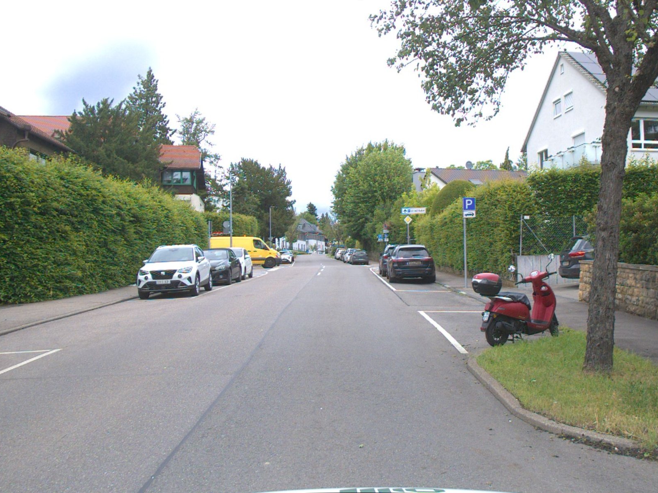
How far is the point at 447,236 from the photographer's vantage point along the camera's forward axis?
109ft

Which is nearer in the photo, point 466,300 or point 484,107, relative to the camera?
point 484,107

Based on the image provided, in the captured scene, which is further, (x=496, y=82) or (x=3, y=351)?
(x=3, y=351)

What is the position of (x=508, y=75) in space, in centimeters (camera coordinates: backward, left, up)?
(-972, -266, 241)

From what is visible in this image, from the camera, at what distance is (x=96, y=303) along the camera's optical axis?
60.6 feet

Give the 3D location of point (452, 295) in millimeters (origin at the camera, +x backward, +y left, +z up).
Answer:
(-20026, -3742, -1409)

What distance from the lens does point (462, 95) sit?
950 centimetres

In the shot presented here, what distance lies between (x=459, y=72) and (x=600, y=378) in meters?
4.49

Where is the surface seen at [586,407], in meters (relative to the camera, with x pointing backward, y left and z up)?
(-5.83, -2.29, -1.37)

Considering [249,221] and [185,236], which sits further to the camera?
[249,221]

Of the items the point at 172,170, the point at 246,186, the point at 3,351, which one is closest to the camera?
the point at 3,351

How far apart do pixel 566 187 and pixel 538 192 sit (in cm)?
99

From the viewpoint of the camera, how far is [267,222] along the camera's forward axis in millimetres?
80111

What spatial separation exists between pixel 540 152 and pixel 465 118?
37.1 meters

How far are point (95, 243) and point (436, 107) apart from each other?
50.4 feet

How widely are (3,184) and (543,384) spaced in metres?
16.3

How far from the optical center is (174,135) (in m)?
80.3

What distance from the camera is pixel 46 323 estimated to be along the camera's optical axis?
14253 millimetres

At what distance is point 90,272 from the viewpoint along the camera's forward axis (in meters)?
21.6

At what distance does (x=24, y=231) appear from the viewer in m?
18.4

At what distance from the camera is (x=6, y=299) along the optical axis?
1810cm

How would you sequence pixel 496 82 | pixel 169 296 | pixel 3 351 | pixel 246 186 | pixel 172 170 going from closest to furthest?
pixel 496 82 → pixel 3 351 → pixel 169 296 → pixel 172 170 → pixel 246 186

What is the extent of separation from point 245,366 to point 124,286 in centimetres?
1798
